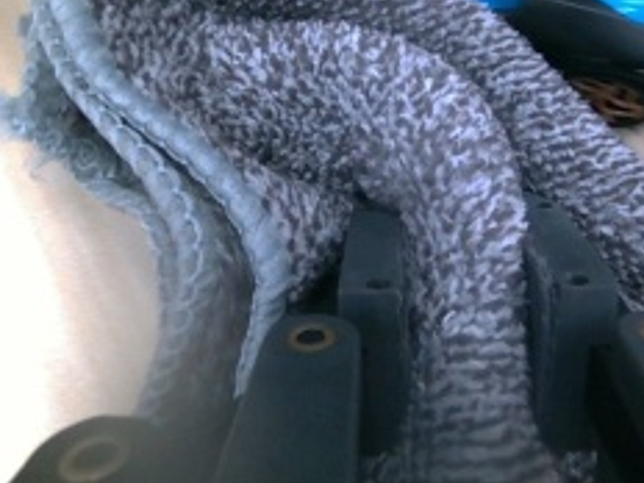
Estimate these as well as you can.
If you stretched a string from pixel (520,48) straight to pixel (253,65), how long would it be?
approx. 3.8 centimetres
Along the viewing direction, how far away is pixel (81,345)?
approx. 12.5 centimetres
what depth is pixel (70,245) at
approx. 12.9 centimetres
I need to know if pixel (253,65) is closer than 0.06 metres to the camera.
no
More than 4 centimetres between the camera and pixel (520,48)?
yes
